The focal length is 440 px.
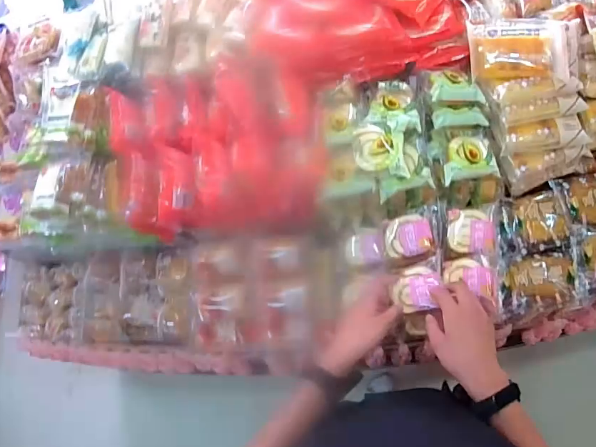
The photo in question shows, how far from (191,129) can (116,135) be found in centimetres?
14.6

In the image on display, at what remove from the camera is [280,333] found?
815 millimetres

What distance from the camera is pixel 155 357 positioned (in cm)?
84.6

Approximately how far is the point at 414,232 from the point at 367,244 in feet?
0.38

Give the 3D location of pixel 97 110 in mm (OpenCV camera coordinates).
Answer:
(-375, -199, 733)

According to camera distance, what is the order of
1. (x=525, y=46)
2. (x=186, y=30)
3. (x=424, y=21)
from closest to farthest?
(x=525, y=46), (x=424, y=21), (x=186, y=30)

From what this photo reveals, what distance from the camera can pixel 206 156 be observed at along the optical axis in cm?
72.5

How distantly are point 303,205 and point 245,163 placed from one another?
0.12 metres

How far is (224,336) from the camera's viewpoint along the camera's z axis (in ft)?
2.73

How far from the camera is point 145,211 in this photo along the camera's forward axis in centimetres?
72.9

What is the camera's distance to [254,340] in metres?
0.83

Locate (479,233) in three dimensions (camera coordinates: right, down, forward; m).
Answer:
(0.284, 0.022, 0.651)

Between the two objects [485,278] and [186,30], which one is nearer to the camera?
[485,278]

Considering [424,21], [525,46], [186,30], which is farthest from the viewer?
[186,30]

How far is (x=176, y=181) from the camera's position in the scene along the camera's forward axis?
71.6cm

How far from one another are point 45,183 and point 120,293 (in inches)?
12.73

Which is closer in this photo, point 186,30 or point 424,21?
point 424,21

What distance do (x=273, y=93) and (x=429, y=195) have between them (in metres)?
0.31

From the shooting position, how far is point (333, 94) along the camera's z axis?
2.351ft

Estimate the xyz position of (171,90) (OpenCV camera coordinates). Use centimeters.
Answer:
(-23.2, -23.7, 74.8)

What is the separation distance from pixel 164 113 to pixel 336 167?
320mm

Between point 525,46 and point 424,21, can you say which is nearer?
point 525,46

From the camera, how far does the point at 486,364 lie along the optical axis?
490 mm
